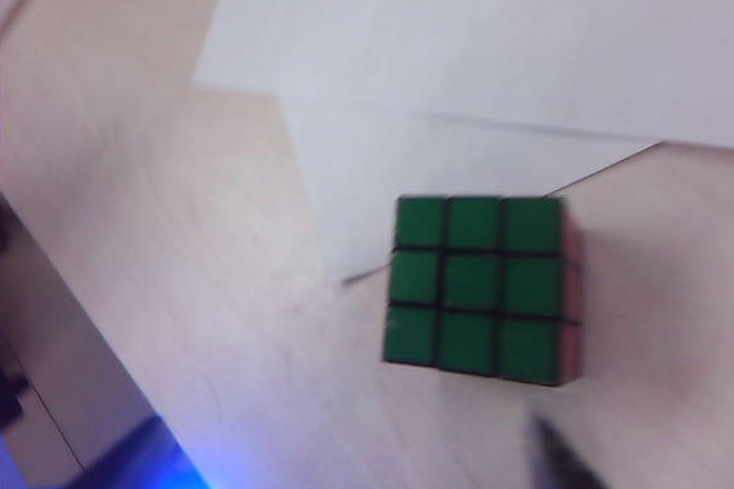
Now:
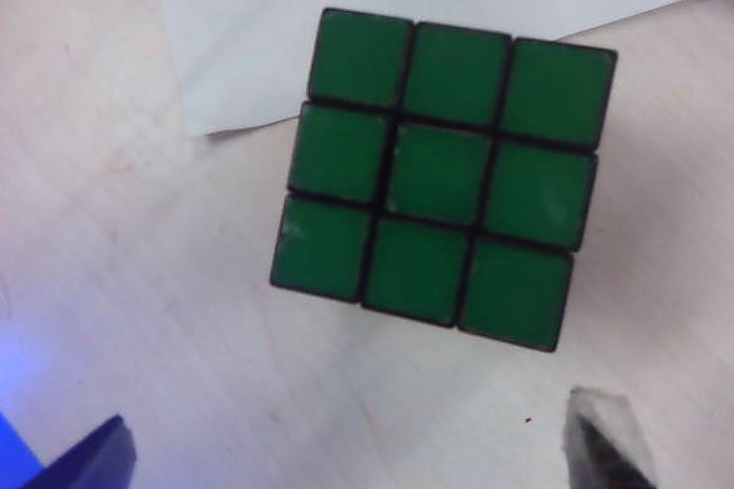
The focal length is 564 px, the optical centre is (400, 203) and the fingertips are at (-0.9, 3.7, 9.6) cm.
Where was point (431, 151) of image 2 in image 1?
[467, 266]
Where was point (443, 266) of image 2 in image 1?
[483, 336]
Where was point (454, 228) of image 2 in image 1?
[484, 312]
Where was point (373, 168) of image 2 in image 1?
[435, 281]
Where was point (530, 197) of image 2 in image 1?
[531, 286]
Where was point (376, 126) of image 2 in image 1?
[433, 258]
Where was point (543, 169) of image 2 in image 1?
[532, 270]
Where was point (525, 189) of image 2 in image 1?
[527, 282]
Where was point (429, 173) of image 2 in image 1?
[468, 280]
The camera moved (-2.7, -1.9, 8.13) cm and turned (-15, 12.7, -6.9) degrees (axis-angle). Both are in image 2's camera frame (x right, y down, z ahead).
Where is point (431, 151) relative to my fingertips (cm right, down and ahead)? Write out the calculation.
Same point in image 1: (467, 266)
Lens distortion: small
Without the rotation = (467, 266) rotated by (15, -12.7, 6.9) degrees = (342, 117)
Shift in x = 342 − 431 = -89 px
Pixels from centre = 342 − 400 = -58 px
Depth = (focal length × move right − pixels from centre × move ahead) / shift = (564 × (-2.7) − (-58) × 8.13) / (-89) = (-1522.8 − (-471.54)) / (-89) = -1051.26 / (-89) = 11.8 cm
Right of the camera = (x − centre x) × depth / focal length = (431 − 400) × 11.8 / 564 = 0.6 cm
Down from the camera = (y − centre y) × depth / focal length = (151 − 203) × 11.8 / 564 = -1.1 cm
From the fingertips = (right, down, depth) − fingertips = (0.6, -1.1, 11.8) − (-0.9, 3.7, 9.6) = (1.5, -4.8, 2.2) cm
Between the fingers? no
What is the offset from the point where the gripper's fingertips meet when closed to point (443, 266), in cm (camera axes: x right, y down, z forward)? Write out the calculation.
Same point in image 1: (483, 336)
Lens distortion: small
Without the rotation = (483, 336) rotated by (15, -12.7, 6.9) degrees = (349, 187)
Shift in x = 349 − 443 = -94 px
Pixels from centre = 349 − 400 = -51 px
Depth = (focal length × move right − pixels from centre × move ahead) / shift = (564 × (-2.7) − (-51) × 8.13) / (-94) = (-1522.8 − (-414.63)) / (-94) = -1108.17 / (-94) = 11.8 cm
Right of the camera = (x − centre x) × depth / focal length = (443 − 400) × 11.8 / 564 = 0.9 cm
Down from the camera = (y − centre y) × depth / focal length = (266 − 203) × 11.8 / 564 = 1.3 cm
From the fingertips = (right, down, depth) − fingertips = (0.9, 1.3, 11.8) − (-0.9, 3.7, 9.6) = (1.8, -2.4, 2.2) cm
Between the fingers? no
